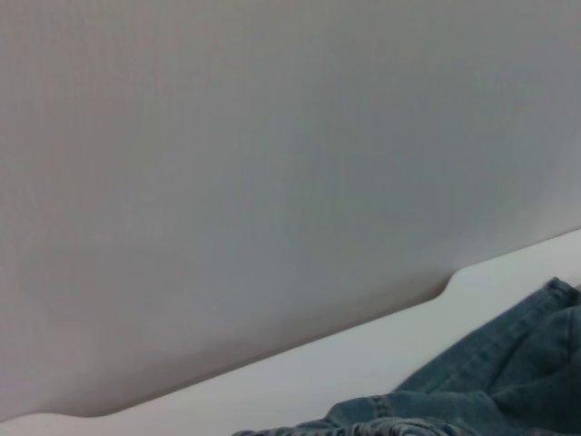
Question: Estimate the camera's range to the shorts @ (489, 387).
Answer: roughly 17.0 inches

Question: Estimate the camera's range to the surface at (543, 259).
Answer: roughly 22.2 inches

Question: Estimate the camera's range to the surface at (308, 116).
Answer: roughly 14.1 inches

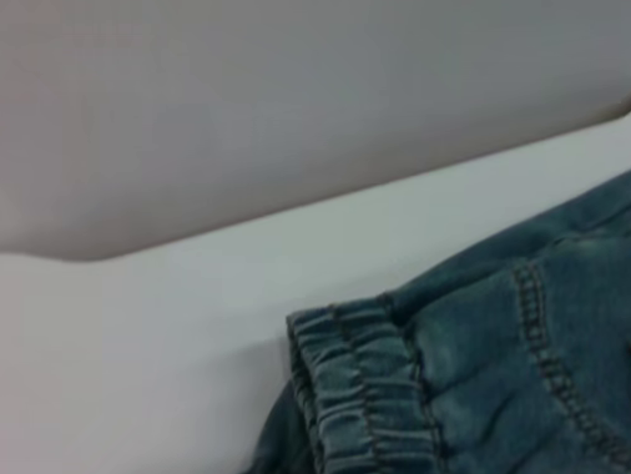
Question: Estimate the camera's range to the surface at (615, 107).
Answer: roughly 19.1 inches

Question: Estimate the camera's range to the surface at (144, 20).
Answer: roughly 11.6 inches

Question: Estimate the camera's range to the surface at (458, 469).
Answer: roughly 10.6 inches

